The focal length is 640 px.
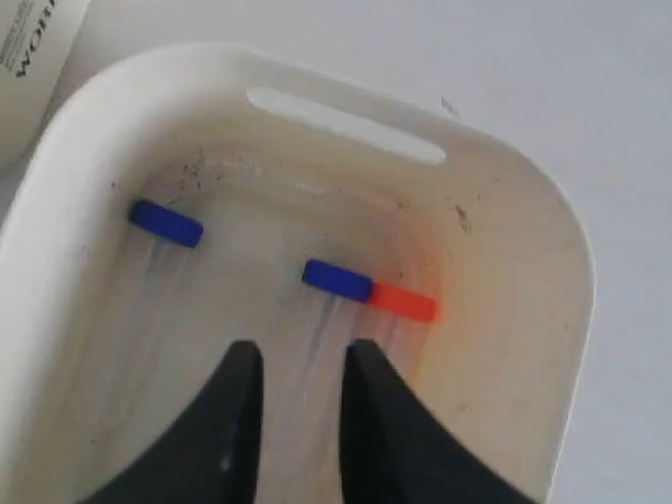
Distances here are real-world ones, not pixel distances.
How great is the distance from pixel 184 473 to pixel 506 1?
1.095 ft

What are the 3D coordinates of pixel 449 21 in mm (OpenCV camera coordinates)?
(60, -122, 339)

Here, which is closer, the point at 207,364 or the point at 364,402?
the point at 364,402

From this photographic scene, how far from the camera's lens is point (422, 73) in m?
0.337

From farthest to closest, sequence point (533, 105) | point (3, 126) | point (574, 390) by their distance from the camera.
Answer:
point (533, 105) → point (3, 126) → point (574, 390)

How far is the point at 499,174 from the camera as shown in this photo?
23.4 cm

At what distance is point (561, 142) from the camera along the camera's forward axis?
35.5 centimetres

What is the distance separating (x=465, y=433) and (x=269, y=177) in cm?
14.9

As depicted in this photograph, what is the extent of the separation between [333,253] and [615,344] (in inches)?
6.45

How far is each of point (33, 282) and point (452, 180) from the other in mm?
164

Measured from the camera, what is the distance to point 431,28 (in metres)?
0.338

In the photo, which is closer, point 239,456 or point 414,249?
point 239,456

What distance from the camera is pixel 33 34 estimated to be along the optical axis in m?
0.261

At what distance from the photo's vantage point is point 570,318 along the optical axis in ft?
0.709

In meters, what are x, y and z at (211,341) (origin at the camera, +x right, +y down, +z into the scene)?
(-0.061, 0.044, 0.319)

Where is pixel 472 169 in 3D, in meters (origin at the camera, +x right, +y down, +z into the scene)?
(0.051, -0.031, 0.245)

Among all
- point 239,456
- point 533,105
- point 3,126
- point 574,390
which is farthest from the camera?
point 533,105

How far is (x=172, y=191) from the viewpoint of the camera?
31.4cm

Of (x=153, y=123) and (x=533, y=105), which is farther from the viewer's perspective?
(x=533, y=105)

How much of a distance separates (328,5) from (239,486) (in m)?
0.292

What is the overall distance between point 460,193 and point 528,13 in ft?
0.458

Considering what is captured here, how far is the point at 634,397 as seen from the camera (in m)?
0.365

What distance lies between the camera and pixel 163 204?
12.33 inches
